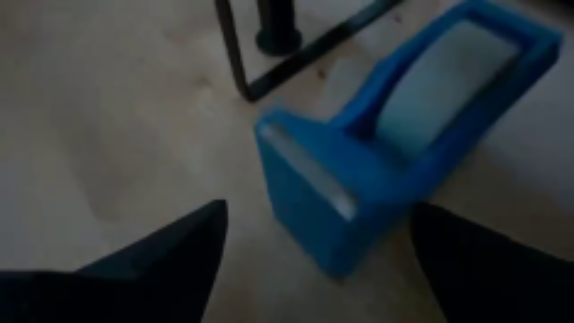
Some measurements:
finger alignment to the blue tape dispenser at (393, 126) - right by 2 centimetres and up by 3 centimetres
